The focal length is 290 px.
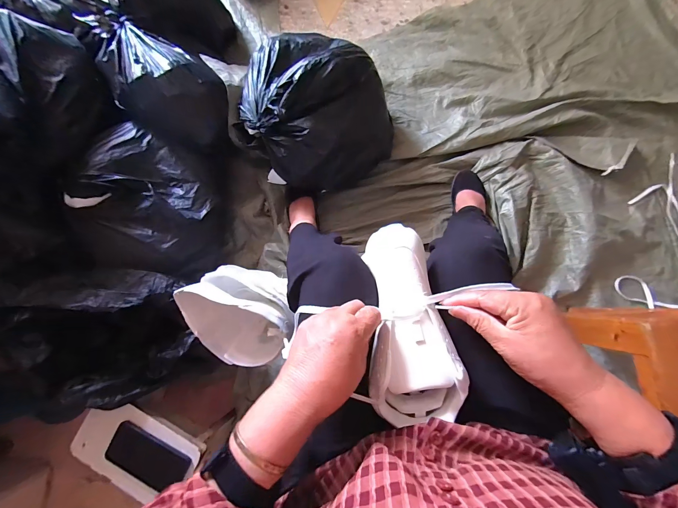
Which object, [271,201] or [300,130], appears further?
[271,201]

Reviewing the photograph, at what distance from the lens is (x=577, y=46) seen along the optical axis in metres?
0.891

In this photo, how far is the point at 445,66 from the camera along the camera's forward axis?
0.898 meters

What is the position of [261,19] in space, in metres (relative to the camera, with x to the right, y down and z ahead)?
(-0.270, -0.815, 1.013)

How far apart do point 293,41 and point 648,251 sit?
1.089m

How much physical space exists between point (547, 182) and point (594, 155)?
14.3cm

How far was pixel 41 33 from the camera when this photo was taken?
25.24 inches

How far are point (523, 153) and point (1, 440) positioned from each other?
1569 mm

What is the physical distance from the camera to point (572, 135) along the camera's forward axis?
0.815 metres

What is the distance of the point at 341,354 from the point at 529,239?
73.0cm

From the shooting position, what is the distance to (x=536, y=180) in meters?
0.824

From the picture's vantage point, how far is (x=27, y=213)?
2.138ft

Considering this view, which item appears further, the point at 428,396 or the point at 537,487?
the point at 428,396

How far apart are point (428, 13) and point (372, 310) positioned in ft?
3.517

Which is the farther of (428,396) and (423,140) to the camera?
(423,140)

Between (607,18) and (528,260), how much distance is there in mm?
819

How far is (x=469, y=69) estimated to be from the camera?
2.907 feet

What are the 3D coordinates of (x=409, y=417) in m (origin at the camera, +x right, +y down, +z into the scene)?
(0.083, 0.194, 0.342)

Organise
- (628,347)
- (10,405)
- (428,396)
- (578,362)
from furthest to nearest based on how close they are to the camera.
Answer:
(10,405) → (628,347) → (428,396) → (578,362)

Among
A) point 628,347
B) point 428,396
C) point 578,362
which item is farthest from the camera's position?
point 628,347

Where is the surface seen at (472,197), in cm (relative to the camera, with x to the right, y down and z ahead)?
(34.9, -14.8, 76.3)

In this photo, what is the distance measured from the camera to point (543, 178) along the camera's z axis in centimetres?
81.9

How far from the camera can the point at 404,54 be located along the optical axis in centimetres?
92.6
